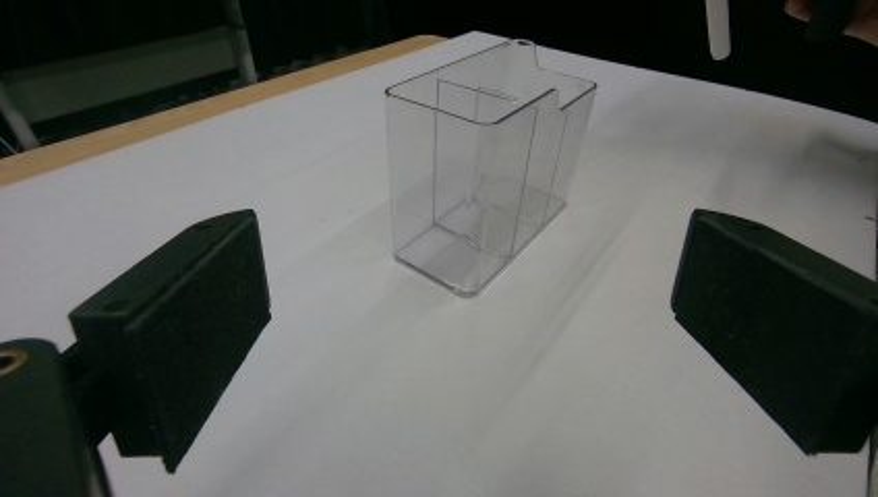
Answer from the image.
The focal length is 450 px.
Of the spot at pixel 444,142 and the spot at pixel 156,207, the spot at pixel 156,207 is lower.
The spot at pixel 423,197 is 55 mm above the table.
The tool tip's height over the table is 115 mm.
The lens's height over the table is 178 mm.
